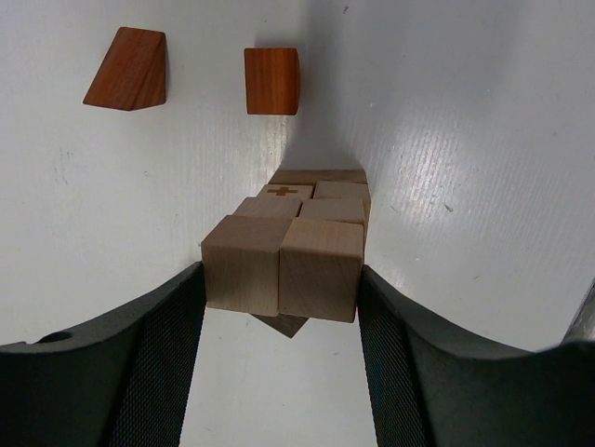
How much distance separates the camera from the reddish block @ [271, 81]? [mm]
About 206 mm from the camera.
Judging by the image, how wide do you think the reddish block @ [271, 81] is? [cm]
Probably around 3 cm.
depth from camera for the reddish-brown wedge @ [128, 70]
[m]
The camera is 0.21 m from the reddish-brown wedge @ [128, 70].
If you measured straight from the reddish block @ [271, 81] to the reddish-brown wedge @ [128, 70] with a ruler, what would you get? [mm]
Approximately 84 mm.
